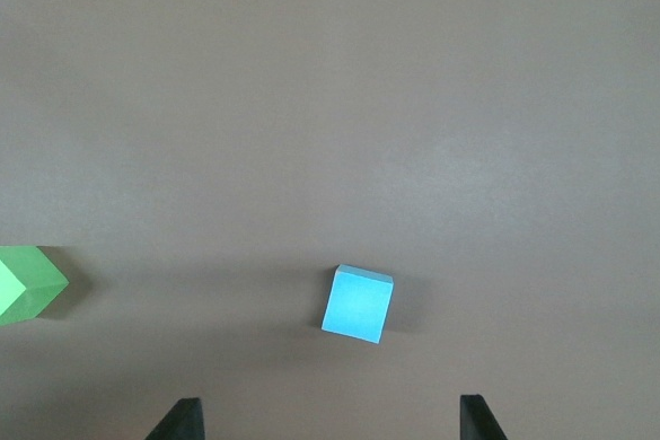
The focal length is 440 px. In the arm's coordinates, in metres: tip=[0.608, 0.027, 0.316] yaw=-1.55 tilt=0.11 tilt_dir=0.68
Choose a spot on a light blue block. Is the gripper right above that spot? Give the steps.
Light blue block: pixel (357, 308)
Spot straight below the gripper: (365, 295)
Offset right in the picture: about -0.008 m
Offset up in the picture: about -0.013 m
Picture right, in the arm's axes = (cos(yaw), sin(yaw)) = (cos(-1.55), sin(-1.55)) = (0.021, -1.000)
Picture up, in the arm's axes = (-sin(yaw), cos(yaw)) = (1.000, 0.021)
Move = offset right * picture right + offset up * picture up = -0.008 * (0.021, -1.000) + (-0.013) * (1.000, 0.021) = (-0.013, 0.008) m
New position = tip + move = (0.608, 0.027) + (-0.013, 0.008) = (0.595, 0.035) m
Distance to move = sqrt((-0.013)^2 + 0.008^2) = 0.015 m
Lined up (within 0.02 m)? 0.015 < 0.02, so yes
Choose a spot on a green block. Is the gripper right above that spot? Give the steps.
Green block: pixel (28, 280)
Spot straight below the gripper: (365, 295)
Offset right in the picture: about -0.353 m
Offset up in the picture: about 0.017 m
Picture right, in the arm's axes = (cos(yaw), sin(yaw)) = (cos(-1.55), sin(-1.55)) = (0.021, -1.000)
Picture up, in the arm's axes = (-sin(yaw), cos(yaw)) = (1.000, 0.021)
Move = offset right * picture right + offset up * picture up = -0.353 * (0.021, -1.000) + 0.017 * (1.000, 0.021) = (0.010, 0.353) m
New position = tip + move = (0.608, 0.027) + (0.010, 0.353) = (0.618, 0.380) m
Distance to move = sqrt(0.010^2 + 0.353^2) = 0.353 m
Lined up (within 0.02 m)? 0.353 >= 0.02, so no
